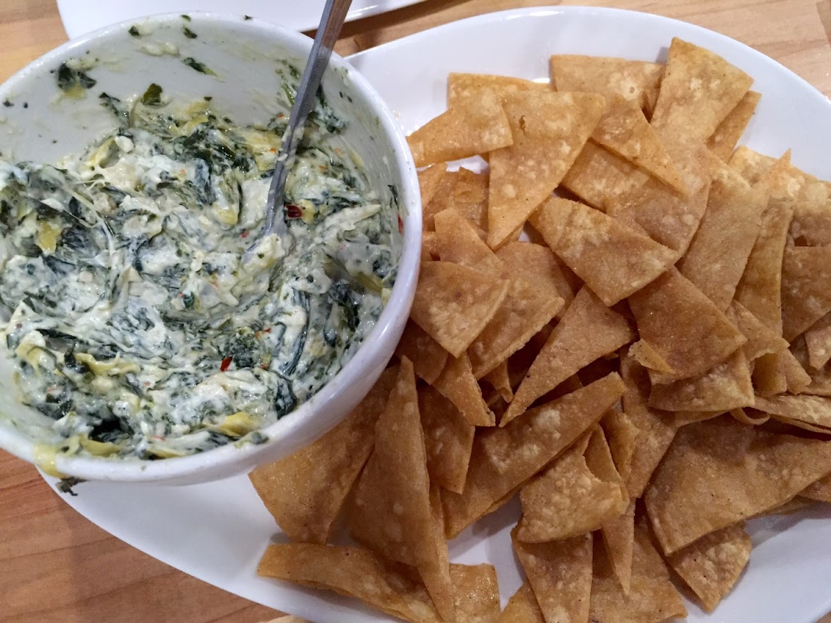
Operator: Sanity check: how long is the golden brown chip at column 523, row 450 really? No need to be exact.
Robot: around 7cm
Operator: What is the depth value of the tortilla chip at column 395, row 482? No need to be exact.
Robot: around 27cm
